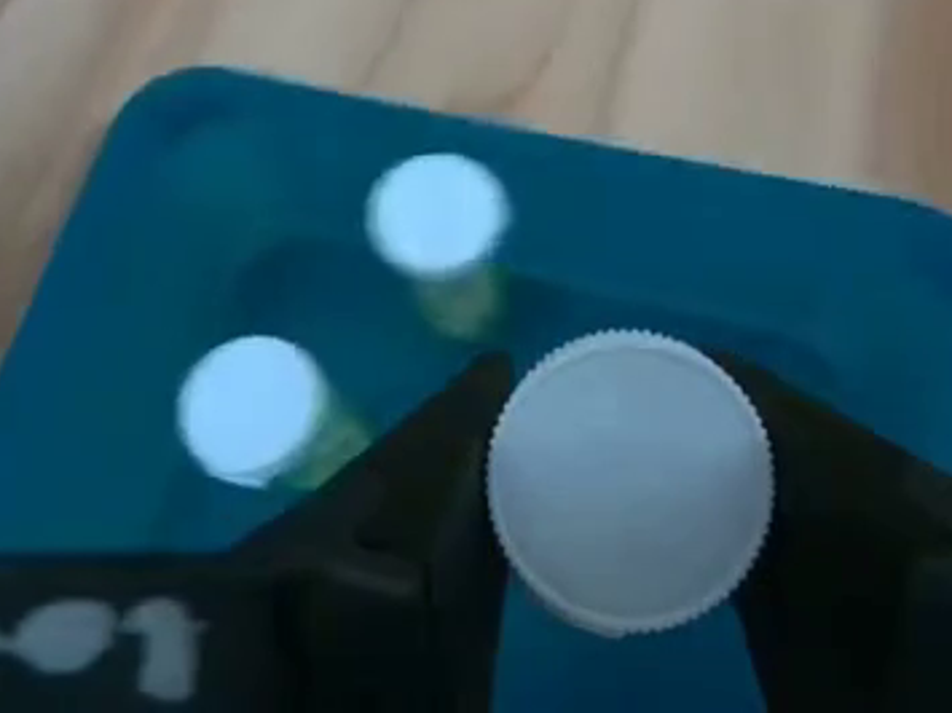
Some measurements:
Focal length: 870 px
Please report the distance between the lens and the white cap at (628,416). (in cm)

8.0

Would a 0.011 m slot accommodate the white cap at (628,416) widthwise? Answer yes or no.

No

